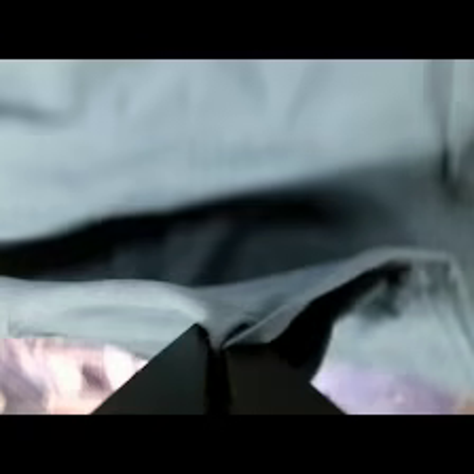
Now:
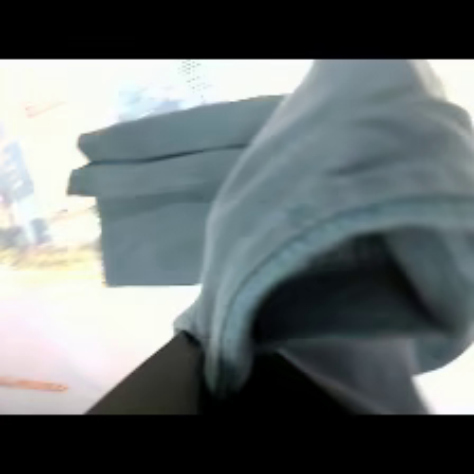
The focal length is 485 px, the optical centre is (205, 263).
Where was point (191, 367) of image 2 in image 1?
on the gripper
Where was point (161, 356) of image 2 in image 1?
on the gripper
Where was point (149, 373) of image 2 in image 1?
on the gripper
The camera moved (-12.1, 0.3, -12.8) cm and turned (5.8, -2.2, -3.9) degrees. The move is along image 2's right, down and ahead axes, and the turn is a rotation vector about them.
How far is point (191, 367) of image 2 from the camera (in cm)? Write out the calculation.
In image 1: it moves with the camera, so can't triangulate
Depth by eye ≈ 12.1 cm
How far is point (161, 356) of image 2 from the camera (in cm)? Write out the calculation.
In image 1: it moves with the camera, so can't triangulate
Depth by eye ≈ 12.6 cm
